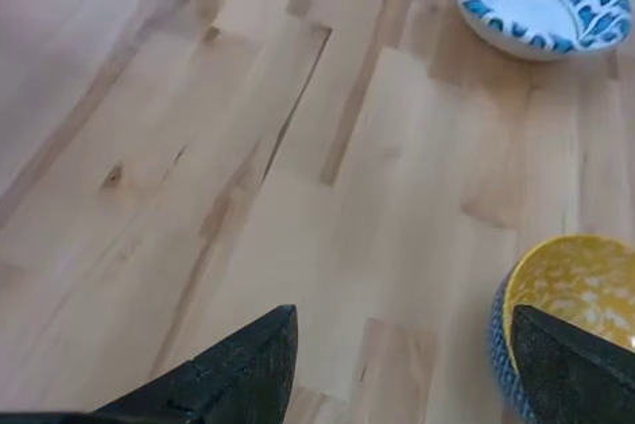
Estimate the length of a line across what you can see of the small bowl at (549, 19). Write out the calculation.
Actual size: about 13.6 cm
Edges: (475, 30), (628, 30)
Size in pixels = 628 - 475 = 153 px
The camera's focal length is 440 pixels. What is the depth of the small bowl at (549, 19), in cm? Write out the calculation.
Distance from the camera = focal length * actual size / size in pixels = 440 * 13.6 / 153 = 39.1 cm
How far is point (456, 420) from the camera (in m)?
0.238
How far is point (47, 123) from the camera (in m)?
0.270
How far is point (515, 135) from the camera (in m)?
0.349
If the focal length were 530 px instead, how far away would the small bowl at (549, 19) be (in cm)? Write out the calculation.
Distance from the camera = focal length * actual size / size in pixels = 530 * 13.6 / 153 = 47.1 cm
